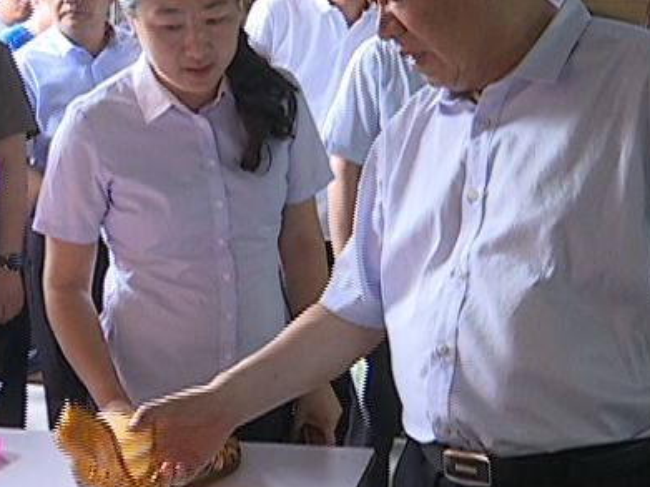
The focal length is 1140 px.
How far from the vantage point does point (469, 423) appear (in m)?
1.12

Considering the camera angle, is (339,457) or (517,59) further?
(339,457)

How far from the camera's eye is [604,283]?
3.43 ft

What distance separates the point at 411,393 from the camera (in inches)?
46.9

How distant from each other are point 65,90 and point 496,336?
2.15m

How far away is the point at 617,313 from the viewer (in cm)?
105

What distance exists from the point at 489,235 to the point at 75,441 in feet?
1.86

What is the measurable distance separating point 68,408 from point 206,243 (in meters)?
0.41

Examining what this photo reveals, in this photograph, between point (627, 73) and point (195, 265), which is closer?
point (627, 73)

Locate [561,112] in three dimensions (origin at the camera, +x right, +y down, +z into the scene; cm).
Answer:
(23, -13, 108)

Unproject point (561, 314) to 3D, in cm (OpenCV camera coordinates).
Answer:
(22, 7, 105)

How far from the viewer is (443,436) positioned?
45.5 inches

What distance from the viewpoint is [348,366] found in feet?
4.50

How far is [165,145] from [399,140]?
51 centimetres

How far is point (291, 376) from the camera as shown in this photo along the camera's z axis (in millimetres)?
1348

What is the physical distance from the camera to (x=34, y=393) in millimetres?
4145

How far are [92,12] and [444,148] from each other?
201 centimetres

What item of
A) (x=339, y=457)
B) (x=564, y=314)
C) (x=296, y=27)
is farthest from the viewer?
(x=296, y=27)

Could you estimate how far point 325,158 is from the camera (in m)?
1.82

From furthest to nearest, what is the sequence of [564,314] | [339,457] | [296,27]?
[296,27] → [339,457] → [564,314]

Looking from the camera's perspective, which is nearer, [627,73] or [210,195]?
[627,73]

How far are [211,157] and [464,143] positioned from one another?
60cm

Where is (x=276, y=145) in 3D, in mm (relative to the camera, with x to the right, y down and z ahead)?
(-72, -148, 1718)
